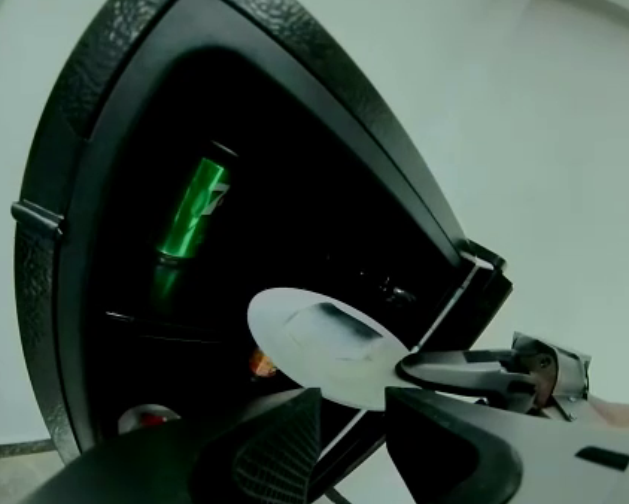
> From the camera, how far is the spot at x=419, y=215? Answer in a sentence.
From where the picture was taken, the spot at x=419, y=215 is about 0.153 m away.
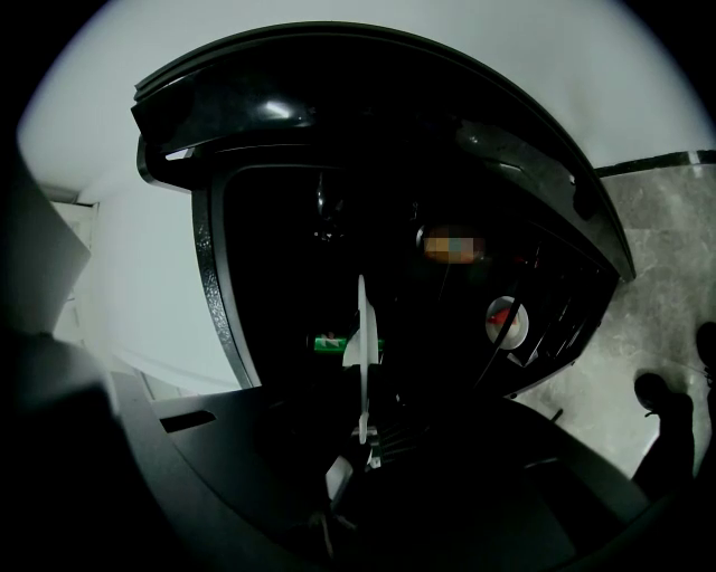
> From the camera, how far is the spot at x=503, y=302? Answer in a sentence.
From where the picture was taken, the spot at x=503, y=302 is about 0.389 m away.
